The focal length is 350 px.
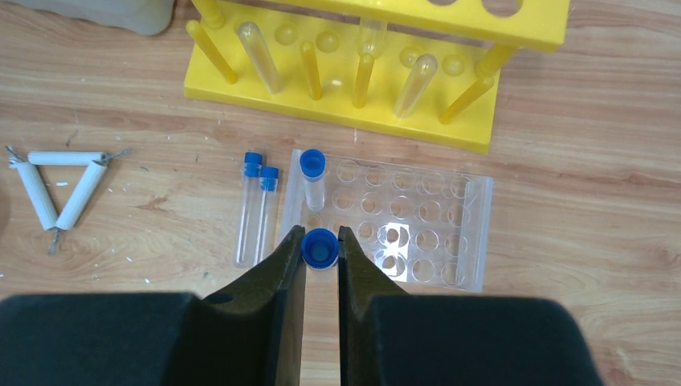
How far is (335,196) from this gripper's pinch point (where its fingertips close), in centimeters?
10.9

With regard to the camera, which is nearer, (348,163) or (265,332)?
(265,332)

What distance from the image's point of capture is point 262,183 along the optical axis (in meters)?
0.252

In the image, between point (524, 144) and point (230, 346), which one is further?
point (524, 144)

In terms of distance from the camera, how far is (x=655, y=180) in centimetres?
25.9

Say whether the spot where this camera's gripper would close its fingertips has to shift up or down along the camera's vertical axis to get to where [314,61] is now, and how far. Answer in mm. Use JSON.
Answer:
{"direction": "up", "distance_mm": 95}

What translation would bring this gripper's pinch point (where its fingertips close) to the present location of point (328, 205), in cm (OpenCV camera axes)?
(0.0, -0.9, 10.7)

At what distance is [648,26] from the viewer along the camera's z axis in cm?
27.1

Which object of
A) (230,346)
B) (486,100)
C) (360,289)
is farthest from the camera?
(486,100)

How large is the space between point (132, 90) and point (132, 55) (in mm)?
29

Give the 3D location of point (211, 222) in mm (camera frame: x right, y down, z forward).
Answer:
(-94, 23, 257)

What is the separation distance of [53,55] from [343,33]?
232 millimetres

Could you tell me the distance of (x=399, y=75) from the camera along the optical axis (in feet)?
0.835

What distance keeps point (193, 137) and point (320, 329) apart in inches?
6.79

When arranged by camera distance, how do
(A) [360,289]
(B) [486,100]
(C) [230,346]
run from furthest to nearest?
1. (B) [486,100]
2. (A) [360,289]
3. (C) [230,346]

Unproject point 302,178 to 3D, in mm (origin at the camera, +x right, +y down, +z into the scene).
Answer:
(-26, -9, 256)

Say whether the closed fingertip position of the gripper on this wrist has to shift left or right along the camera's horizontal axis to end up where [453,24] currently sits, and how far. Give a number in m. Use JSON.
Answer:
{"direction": "right", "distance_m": 0.066}

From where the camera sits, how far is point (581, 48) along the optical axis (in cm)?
27.0

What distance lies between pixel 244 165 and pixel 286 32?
0.104 m

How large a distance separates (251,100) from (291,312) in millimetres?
202

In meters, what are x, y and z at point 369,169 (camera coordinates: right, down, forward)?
(0.024, -0.016, 0.260)

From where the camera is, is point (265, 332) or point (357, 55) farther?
point (357, 55)

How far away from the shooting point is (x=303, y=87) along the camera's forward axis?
254mm

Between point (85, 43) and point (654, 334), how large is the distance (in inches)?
19.06

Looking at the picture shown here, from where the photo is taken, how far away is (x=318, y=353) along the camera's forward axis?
0.809 feet

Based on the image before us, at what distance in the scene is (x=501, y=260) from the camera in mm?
253

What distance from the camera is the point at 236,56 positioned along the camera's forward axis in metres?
0.256
